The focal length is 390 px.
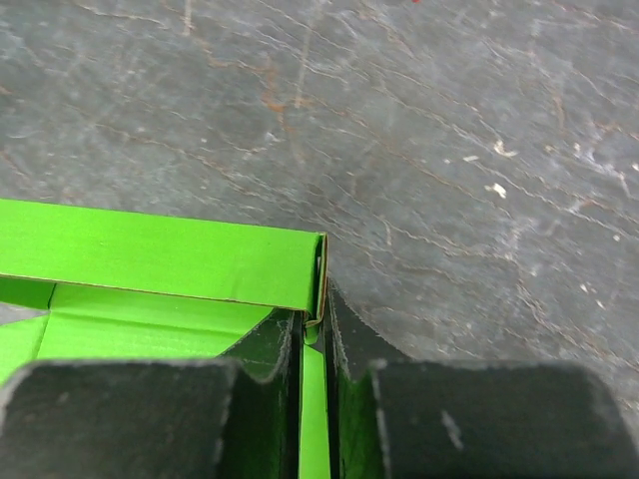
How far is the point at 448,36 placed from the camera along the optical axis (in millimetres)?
233

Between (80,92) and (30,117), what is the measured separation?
0.033 metres

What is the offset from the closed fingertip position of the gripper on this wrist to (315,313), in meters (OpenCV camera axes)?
(0.001, 0.002, -0.040)

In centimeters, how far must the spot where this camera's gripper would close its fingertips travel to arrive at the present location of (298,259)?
4.5

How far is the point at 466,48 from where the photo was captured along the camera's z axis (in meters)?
0.230

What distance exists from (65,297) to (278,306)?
0.122m

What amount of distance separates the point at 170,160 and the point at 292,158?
0.070 meters

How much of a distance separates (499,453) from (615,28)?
0.293 m

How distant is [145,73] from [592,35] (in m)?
0.269

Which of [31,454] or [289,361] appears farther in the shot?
[289,361]

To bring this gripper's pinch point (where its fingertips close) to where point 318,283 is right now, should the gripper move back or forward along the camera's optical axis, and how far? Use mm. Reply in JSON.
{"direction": "back", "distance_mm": 38}

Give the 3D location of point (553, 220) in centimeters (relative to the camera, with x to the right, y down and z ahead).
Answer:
(12.4, -1.1, 20.3)

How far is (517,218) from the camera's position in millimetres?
205

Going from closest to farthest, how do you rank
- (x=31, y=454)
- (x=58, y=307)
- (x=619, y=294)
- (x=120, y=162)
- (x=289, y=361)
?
1. (x=31, y=454)
2. (x=289, y=361)
3. (x=58, y=307)
4. (x=619, y=294)
5. (x=120, y=162)

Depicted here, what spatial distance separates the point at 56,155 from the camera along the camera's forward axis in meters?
0.227

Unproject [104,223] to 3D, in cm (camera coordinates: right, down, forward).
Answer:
(-6.2, -0.5, 11.2)

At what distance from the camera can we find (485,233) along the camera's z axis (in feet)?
0.668

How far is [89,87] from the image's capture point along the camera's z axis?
0.779 ft

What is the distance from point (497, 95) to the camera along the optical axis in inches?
8.74

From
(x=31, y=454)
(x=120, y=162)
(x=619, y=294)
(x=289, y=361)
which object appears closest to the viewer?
(x=31, y=454)

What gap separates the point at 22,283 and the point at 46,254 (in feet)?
0.242

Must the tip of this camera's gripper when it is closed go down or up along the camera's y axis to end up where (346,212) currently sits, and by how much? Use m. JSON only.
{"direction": "up", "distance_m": 0.033}

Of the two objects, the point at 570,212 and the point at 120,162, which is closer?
the point at 570,212

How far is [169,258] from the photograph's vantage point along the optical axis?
105 mm

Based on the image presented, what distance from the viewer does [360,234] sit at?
20.7 cm

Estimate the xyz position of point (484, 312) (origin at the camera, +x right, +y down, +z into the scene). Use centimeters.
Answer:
(8.3, 3.6, 19.4)

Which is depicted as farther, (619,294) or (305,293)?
(619,294)
